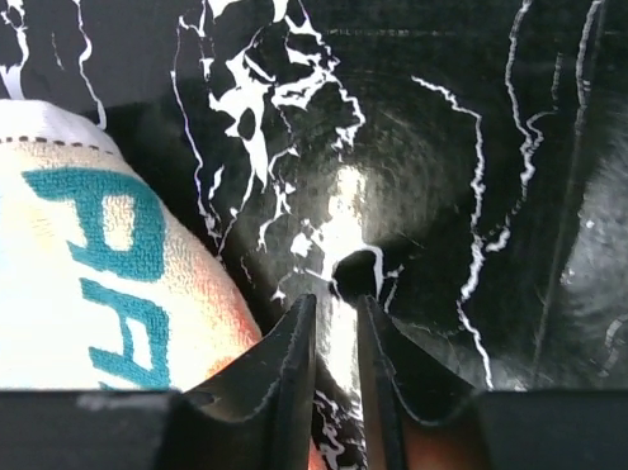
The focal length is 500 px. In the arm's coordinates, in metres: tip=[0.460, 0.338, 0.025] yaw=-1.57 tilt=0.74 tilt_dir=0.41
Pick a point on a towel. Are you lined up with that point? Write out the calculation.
Towel: at (70, 283)
Spot straight below the gripper: (347, 298)
Offset right in the picture ≈ -0.089 m
Offset up in the picture ≈ 0.004 m
Picture right, in the arm's axes = (cos(yaw), sin(yaw)) = (cos(-1.57), sin(-1.57)) = (0.001, -1.000)
Picture up, in the arm's axes = (-sin(yaw), cos(yaw)) = (1.000, 0.001)
Move = offset right × picture right + offset up × picture up = -0.089 × (0.001, -1.000) + 0.004 × (1.000, 0.001) = (0.004, 0.089) m
New position = tip + move = (0.460, 0.338) + (0.004, 0.089) = (0.464, 0.427) m
Distance to move = √(0.004² + 0.089²) = 0.089 m
Lined up (within 0.02 m)? 0.089 ≥ 0.02, so no
